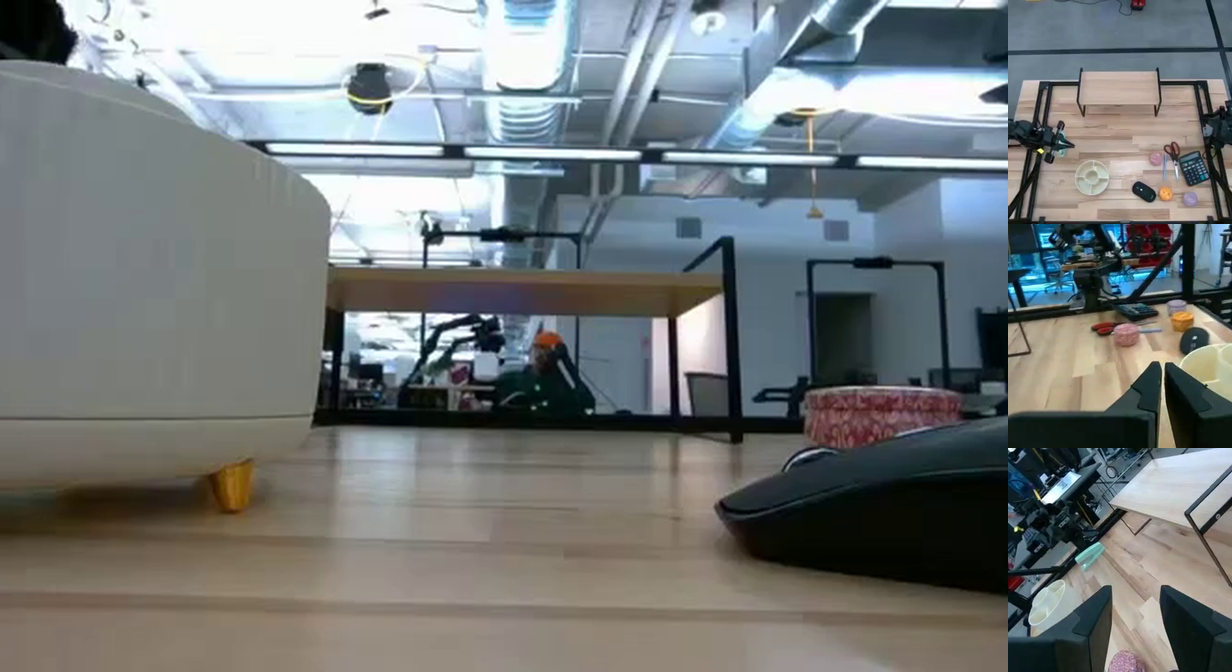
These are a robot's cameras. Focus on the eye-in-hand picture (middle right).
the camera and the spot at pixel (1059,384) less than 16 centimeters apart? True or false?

false

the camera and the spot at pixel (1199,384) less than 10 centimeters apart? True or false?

true

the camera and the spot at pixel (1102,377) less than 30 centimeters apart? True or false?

false

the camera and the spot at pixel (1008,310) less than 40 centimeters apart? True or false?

false

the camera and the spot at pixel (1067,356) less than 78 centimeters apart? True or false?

true

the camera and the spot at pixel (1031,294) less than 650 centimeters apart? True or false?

true

